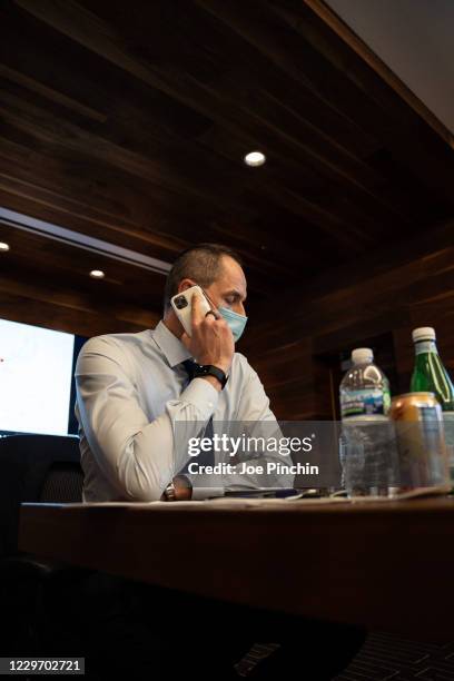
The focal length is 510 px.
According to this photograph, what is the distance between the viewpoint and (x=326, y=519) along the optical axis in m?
0.33

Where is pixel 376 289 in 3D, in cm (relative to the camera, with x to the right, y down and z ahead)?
(109, -37, 368)

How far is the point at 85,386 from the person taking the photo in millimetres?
991

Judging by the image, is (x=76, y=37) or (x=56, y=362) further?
(x=56, y=362)

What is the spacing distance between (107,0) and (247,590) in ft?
7.14

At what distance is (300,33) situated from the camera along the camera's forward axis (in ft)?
6.72

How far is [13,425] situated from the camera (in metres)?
3.64

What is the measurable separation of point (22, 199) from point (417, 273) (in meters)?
2.58

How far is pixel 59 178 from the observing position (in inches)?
114

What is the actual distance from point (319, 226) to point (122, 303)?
1.93 metres

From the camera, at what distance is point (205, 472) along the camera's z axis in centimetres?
114

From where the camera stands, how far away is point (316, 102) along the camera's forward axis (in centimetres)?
239

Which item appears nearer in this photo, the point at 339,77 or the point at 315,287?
the point at 339,77

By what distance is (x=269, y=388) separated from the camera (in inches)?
169

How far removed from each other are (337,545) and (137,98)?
2423mm

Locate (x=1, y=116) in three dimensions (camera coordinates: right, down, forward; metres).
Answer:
(-1.08, -1.07, 2.43)

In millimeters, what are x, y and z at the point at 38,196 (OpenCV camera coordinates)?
(-1124, -859, 3021)

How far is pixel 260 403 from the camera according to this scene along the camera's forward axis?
1532 millimetres

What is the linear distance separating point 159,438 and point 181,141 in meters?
2.17

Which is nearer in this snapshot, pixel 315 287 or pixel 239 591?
pixel 239 591

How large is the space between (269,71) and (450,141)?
110cm

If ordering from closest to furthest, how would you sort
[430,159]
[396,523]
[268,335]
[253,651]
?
[396,523] → [253,651] → [430,159] → [268,335]

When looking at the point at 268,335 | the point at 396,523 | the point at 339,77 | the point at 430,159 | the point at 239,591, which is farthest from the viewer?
the point at 268,335
